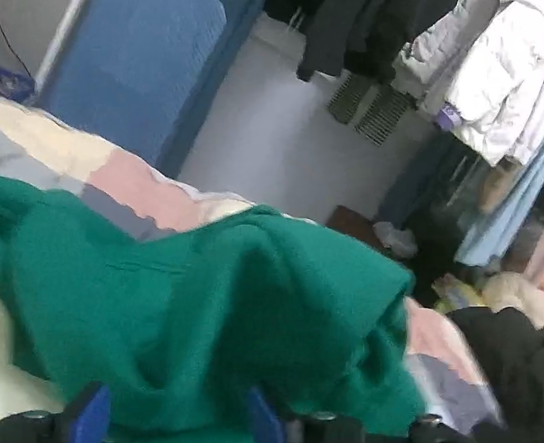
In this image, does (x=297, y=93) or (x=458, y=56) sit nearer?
(x=458, y=56)

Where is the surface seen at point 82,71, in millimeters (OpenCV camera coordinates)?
(-556, -475, 1341)

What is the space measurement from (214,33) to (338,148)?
4.567ft

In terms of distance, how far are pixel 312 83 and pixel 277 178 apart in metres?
0.568

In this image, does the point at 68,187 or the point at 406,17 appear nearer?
the point at 68,187

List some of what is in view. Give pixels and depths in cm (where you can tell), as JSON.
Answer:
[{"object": "green hooded sweatshirt", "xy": [194, 302]}, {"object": "blue padded board", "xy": [130, 71], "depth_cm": 138.5}]

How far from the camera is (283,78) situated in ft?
8.137

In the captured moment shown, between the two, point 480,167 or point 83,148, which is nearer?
point 83,148

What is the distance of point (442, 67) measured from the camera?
1719 mm

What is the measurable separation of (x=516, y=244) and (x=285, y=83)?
1.414 metres

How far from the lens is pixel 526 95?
1.438 meters

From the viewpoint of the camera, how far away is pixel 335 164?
2738 mm

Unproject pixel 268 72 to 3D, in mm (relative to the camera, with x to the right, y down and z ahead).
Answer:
(0, -779, 2452)

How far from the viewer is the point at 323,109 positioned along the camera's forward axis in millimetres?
2589

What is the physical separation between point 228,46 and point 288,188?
0.874 m

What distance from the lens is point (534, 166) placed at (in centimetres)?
171.5

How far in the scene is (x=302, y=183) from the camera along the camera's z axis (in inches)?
108.10

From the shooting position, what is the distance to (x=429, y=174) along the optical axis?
265.2 cm
